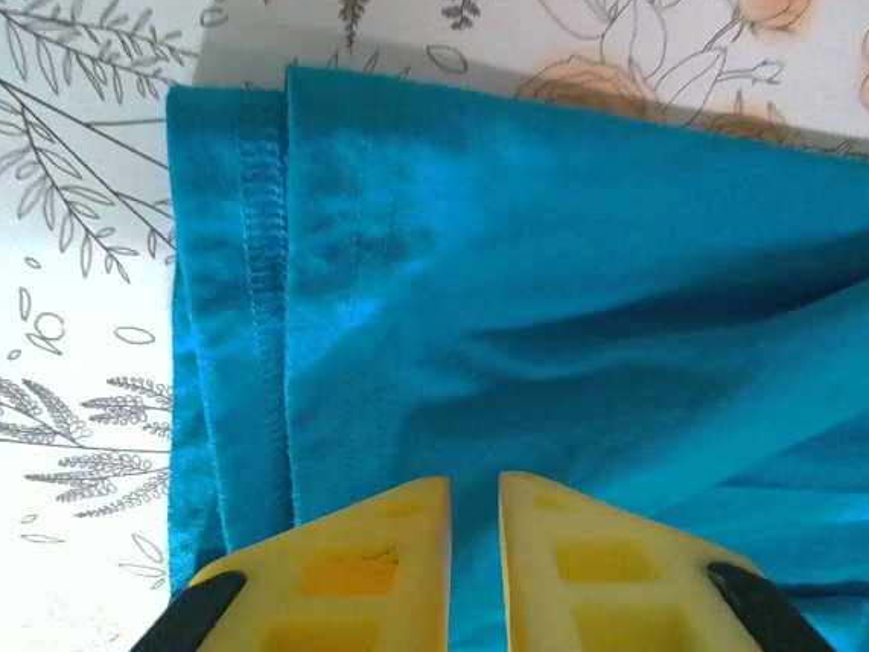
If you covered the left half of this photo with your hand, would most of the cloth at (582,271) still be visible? yes
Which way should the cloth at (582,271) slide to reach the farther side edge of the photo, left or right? left
